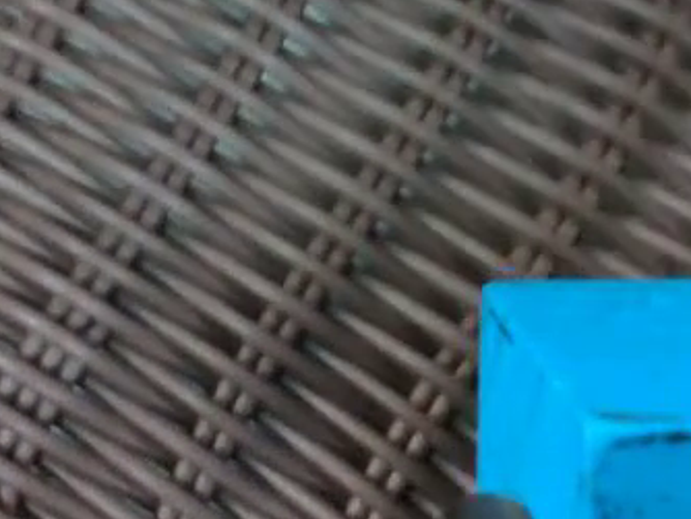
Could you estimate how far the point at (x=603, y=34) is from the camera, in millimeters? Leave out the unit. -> 172
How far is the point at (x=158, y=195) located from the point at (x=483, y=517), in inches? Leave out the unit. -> 2.9
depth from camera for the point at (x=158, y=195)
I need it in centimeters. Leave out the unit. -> 16.6
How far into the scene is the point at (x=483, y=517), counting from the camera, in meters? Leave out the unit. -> 0.109
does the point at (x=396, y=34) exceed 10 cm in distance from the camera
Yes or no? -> yes
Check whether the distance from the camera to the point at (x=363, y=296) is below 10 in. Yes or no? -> yes
